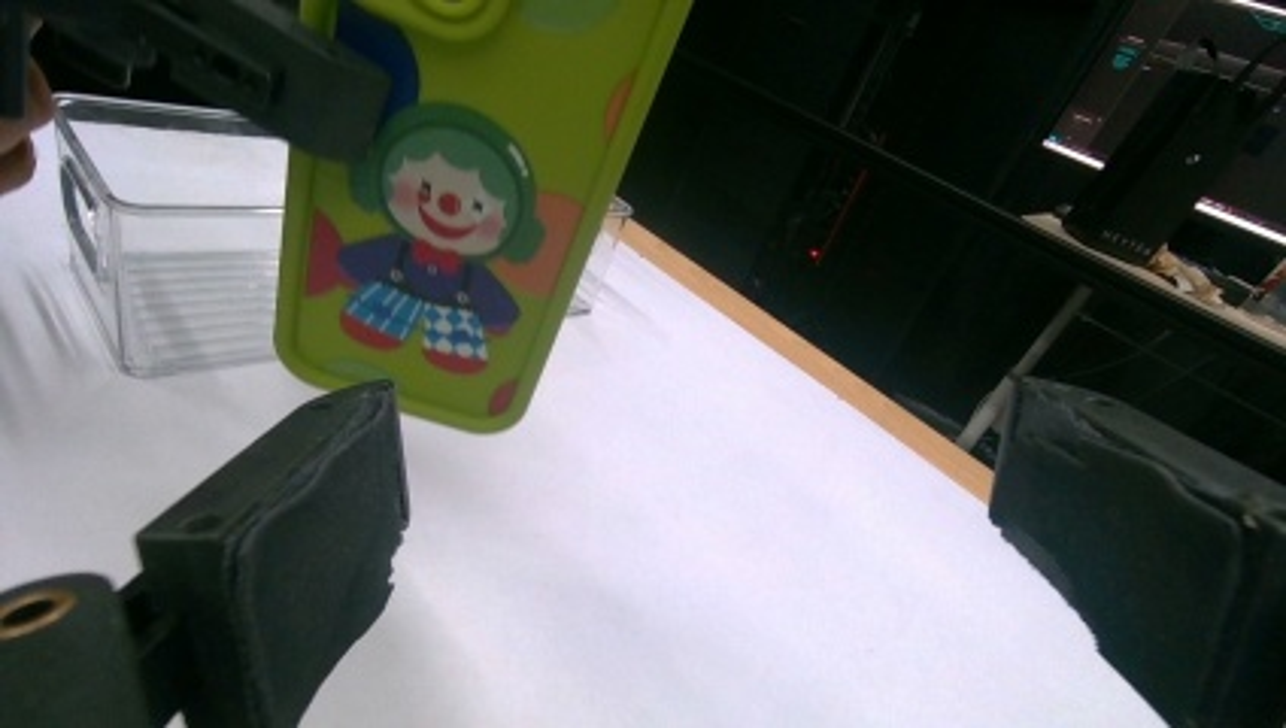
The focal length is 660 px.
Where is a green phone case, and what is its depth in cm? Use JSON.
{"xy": [441, 235], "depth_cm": 16.5}
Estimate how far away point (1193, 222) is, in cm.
127.4
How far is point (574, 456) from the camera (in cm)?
30.7
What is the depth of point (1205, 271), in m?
1.21
